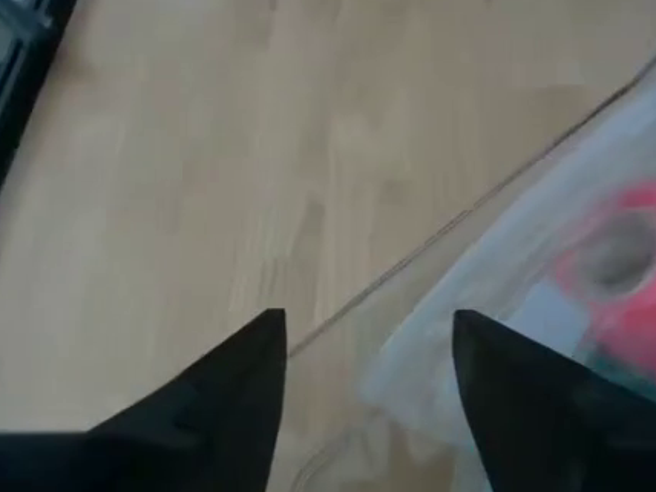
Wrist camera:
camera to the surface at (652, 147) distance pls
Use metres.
about 0.21 metres
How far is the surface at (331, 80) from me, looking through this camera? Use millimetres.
about 267 millimetres
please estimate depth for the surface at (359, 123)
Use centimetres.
about 25 centimetres
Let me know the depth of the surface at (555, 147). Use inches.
about 9 inches
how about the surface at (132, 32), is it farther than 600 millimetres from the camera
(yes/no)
no
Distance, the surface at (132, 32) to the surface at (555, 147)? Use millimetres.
about 273 millimetres
